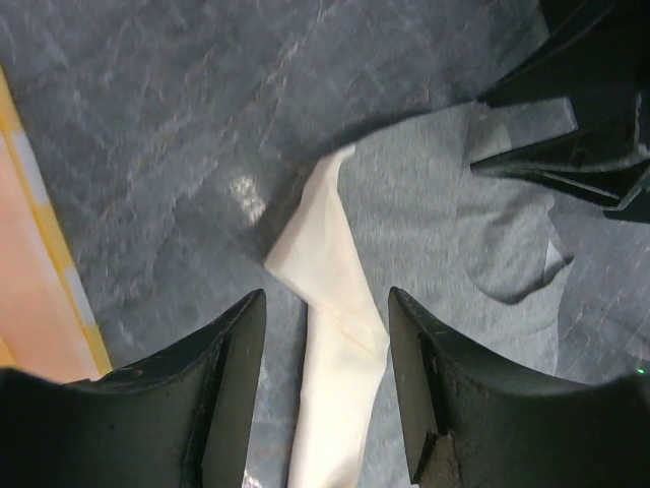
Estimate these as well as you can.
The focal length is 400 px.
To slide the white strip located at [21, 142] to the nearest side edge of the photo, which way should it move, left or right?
left

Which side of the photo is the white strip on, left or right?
left

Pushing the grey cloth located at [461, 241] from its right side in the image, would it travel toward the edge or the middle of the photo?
the middle

